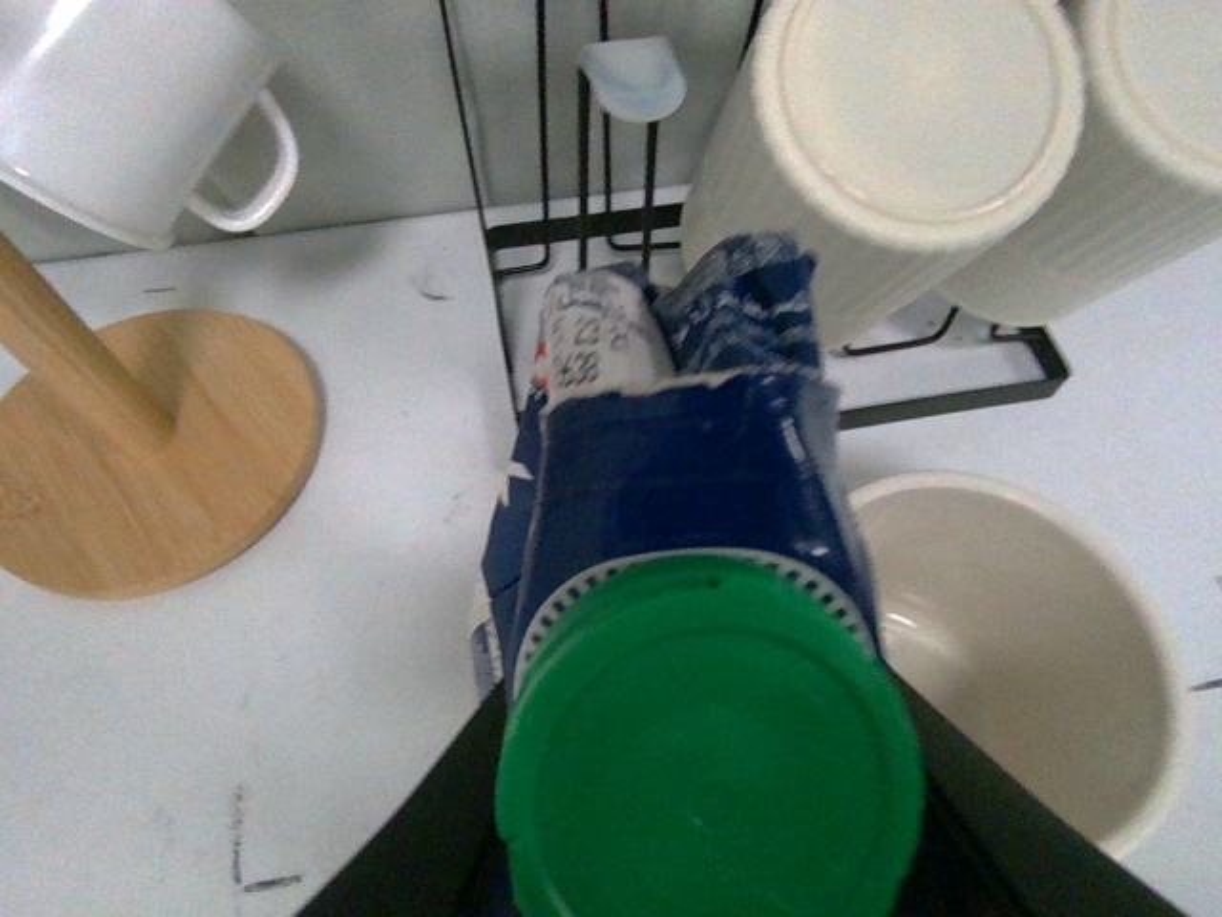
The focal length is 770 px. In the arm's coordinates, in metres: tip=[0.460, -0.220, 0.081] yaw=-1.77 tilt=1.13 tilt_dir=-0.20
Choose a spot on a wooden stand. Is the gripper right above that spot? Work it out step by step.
Wooden stand: at (142, 447)
Going straight down, the gripper lands at: (678, 631)
Error right in the image ≈ -0.177 m
Error up in the image ≈ 0.122 m
Image right, in the arm's axes = (cos(yaw), sin(yaw)) = (cos(-1.77), sin(-1.77)) = (-0.198, -0.980)
Image up, in the arm's axes = (-sin(yaw), cos(yaw)) = (0.980, -0.198)
Move = error right · image right + error up · image up = -0.177 · (-0.198, -0.980) + 0.122 · (0.980, -0.198) = (0.155, 0.149) m
Goal = tip + move = (0.460, -0.220) + (0.155, 0.149) = (0.615, -0.071) m
Distance to move = √(0.155² + 0.149²) = 0.215 m
Lined up (within 0.02 m)? 0.215 ≥ 0.02, so no
